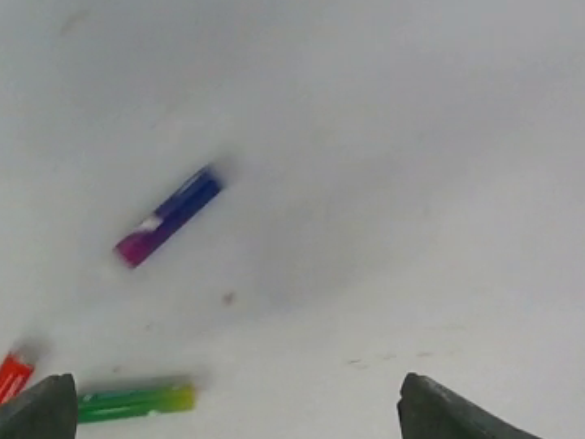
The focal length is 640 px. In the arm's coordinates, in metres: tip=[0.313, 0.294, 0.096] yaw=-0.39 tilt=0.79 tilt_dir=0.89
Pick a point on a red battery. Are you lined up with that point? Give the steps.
Red battery: pixel (15, 369)
Where the gripper would land, going straight down: (174, 332)
Gap right in the image ≈ -0.054 m
Gap up in the image ≈ -0.008 m
Image right, in the arm's axes = (cos(yaw), sin(yaw)) = (cos(-0.39), sin(-0.39)) = (0.925, -0.380)
Image up, in the arm's axes = (-sin(yaw), cos(yaw)) = (0.380, 0.925)
Move = gap right × image right + gap up × image up = -0.054 × (0.925, -0.380) + (-0.008) × (0.380, 0.925) = (-0.053, 0.013) m
New position = tip + move = (0.313, 0.294) + (-0.053, 0.013) = (0.260, 0.307) m
Distance to move = √((-0.053)² + 0.013²) = 0.055 m
Lined up (within 0.02 m)? 0.055 ≥ 0.02, so no
